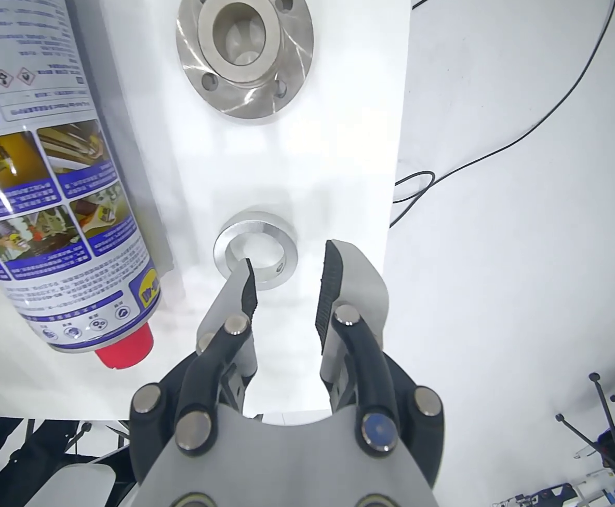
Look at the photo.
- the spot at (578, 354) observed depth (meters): 1.294
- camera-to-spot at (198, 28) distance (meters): 0.085
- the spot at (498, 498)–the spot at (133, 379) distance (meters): 3.152
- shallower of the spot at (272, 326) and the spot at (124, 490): spot at (272, 326)
